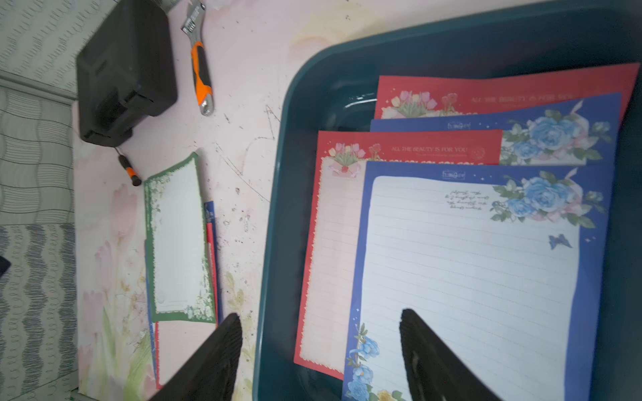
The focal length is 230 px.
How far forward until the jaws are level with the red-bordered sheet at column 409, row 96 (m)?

approx. 0.175 meters

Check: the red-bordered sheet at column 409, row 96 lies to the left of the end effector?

no

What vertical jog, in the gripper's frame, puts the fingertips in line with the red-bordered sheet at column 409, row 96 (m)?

up: 0.071 meters

